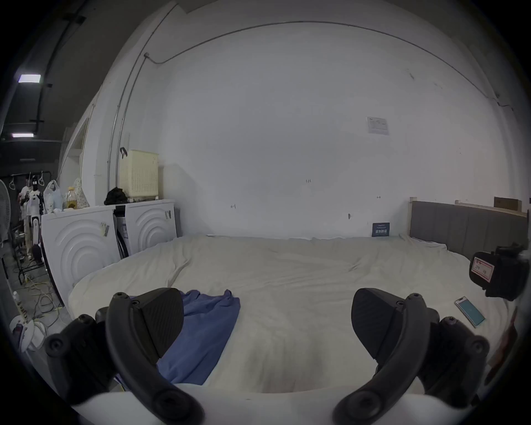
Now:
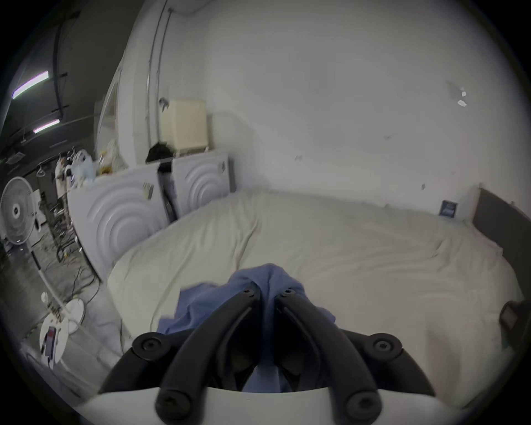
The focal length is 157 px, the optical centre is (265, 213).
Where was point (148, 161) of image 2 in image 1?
[106, 203]
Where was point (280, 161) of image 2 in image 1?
[218, 209]
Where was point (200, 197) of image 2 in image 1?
[148, 240]
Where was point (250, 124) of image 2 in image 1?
[194, 176]
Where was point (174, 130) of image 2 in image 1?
[129, 178]
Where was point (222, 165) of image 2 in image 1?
[169, 212]
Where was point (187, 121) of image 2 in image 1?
[142, 170]
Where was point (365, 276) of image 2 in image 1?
[269, 291]
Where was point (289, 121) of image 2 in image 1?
[225, 174]
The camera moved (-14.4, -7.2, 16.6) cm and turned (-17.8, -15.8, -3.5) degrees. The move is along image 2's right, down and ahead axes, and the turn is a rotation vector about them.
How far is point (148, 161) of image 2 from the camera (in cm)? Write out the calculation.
Match in image 1: (106, 203)
Lens distortion: too large to triangulate
Depth by eye: about 94.8 cm
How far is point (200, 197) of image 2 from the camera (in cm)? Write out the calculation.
Match in image 1: (148, 240)
Lens distortion: too large to triangulate
Depth by eye: about 108.6 cm
